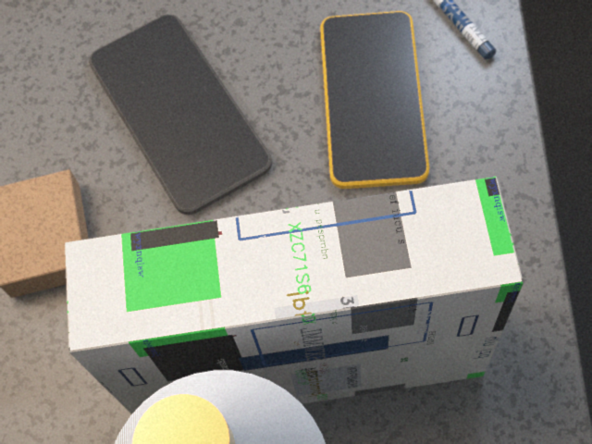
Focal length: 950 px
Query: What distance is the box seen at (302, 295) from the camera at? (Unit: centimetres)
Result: 45.5 centimetres
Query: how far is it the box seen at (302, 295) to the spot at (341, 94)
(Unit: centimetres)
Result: 26.9 centimetres
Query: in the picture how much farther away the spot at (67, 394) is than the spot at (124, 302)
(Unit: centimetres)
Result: 16.1 centimetres
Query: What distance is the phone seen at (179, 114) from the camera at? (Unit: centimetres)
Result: 69.2 centimetres
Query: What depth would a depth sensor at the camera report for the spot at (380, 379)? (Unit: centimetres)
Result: 57.8 centimetres
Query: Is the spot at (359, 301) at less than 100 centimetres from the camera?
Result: yes
